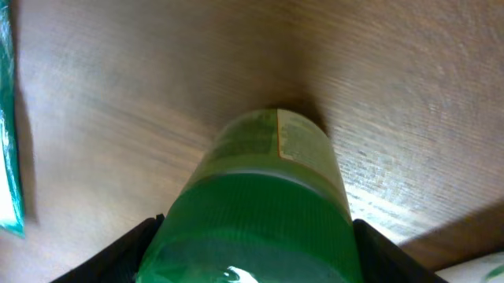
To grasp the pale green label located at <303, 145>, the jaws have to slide right.
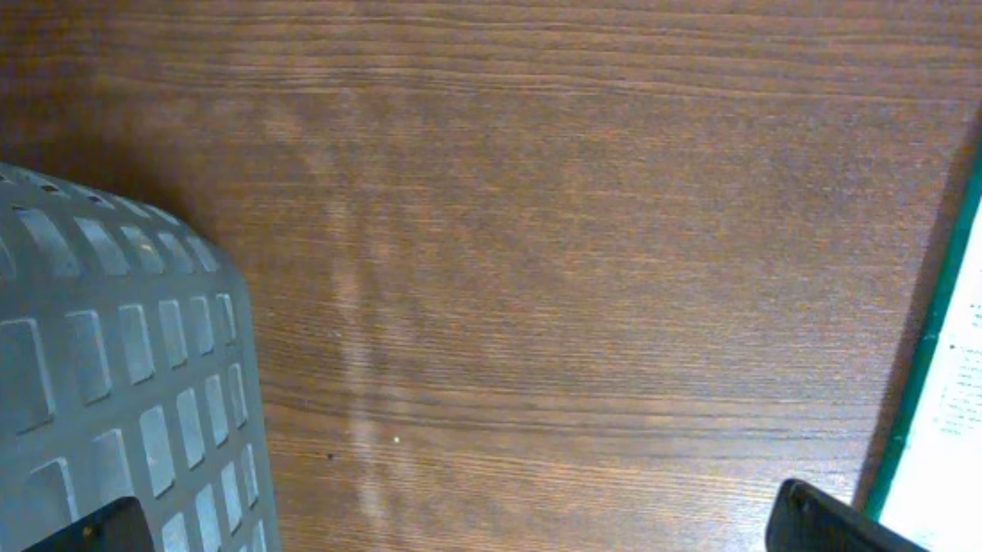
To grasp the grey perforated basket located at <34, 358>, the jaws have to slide left.
